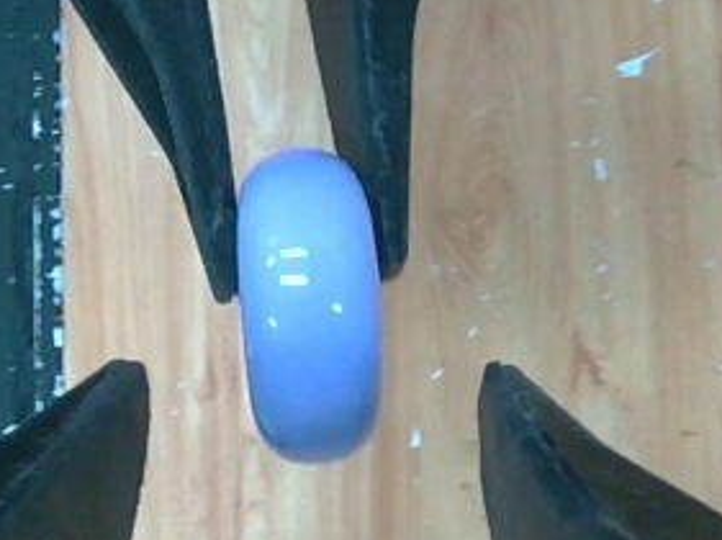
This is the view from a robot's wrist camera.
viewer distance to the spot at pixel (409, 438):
38.4 cm.
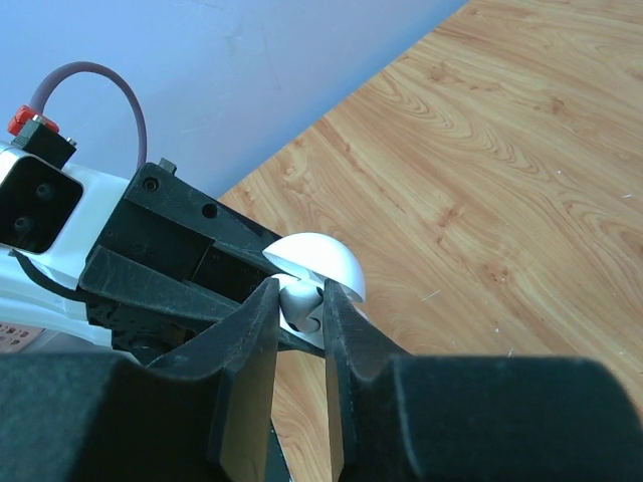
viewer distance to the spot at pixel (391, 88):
61.3 cm.
